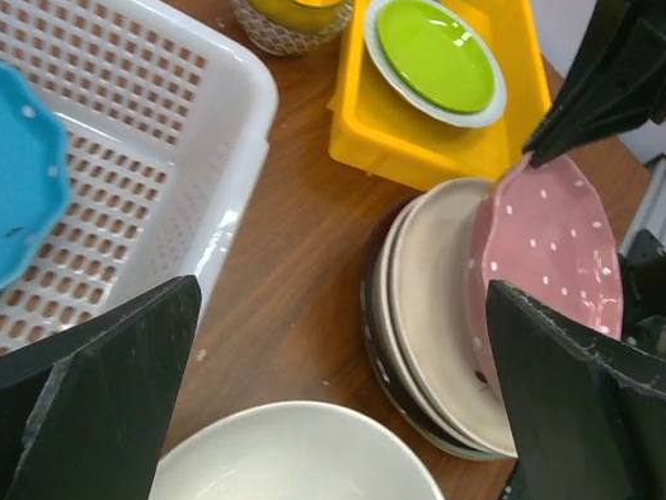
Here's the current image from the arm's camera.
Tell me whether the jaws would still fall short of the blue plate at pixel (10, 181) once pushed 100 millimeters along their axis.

yes

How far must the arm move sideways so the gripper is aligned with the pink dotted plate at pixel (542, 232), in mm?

The lateral shift required before the jaws line up with the pink dotted plate at pixel (542, 232) is 139 millimeters to the right.

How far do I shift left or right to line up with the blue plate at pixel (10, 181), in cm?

The lateral shift required before the jaws line up with the blue plate at pixel (10, 181) is 20.8 centimeters to the left.

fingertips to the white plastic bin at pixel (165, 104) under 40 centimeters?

yes

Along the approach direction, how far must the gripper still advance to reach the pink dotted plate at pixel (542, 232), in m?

Looking down the gripper's axis, the fingertips are behind the pink dotted plate at pixel (542, 232) by 0.150 meters.

